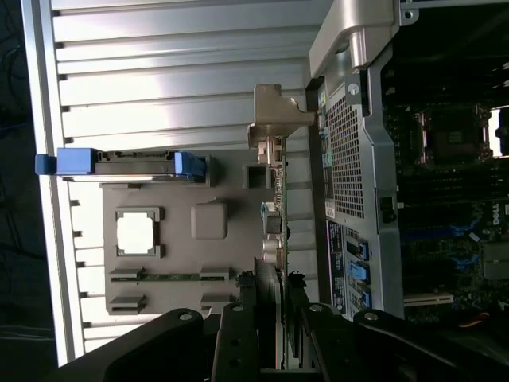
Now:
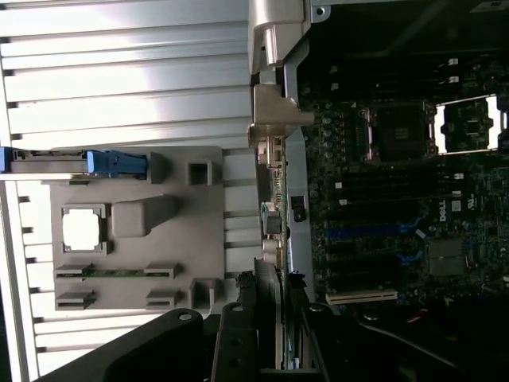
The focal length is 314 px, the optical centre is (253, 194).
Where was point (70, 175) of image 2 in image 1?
[152, 176]
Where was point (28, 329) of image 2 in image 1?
[77, 333]
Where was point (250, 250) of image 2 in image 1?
[302, 254]
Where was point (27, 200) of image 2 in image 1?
[77, 203]
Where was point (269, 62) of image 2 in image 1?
[354, 65]
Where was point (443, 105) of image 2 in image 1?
[498, 109]
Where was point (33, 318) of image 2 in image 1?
[83, 323]
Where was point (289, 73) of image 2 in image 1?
[373, 76]
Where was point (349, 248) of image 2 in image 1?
[403, 252]
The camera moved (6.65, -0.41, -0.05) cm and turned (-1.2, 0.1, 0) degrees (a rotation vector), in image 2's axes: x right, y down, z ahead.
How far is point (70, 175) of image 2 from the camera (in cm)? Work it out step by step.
In image 1: (152, 176)
Lens distortion: small
Corrected for the turn = (152, 176) rotated by (1.2, -0.1, 0) degrees = (151, 169)
Parallax in x = 151 - 70 = 81 px
Pixels from centre = 151 - 253 = -102 px
Depth = (focal length · move right - pixels from centre · move ahead) / parallax = (314 · 6.65 - (-102) · (-0.05)) / 81 = (2088.1 - 5.1) / 81 = 2083 / 81 = 25.7 cm
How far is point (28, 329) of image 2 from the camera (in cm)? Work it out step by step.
In image 1: (77, 333)
Lens distortion: small
Corrected for the turn = (77, 333) rotated by (1.2, -0.1, 0) degrees = (78, 325)
Parallax in x = 78 - 28 = 50 px
Pixels from centre = 78 - 253 = -175 px
Depth = (focal length · move right - pixels from centre · move ahead) / parallax = (314 · 6.65 - (-175) · (-0.05)) / 50 = (2088.1 - 8.75) / 50 = 2079.35 / 50 = 41.6 cm
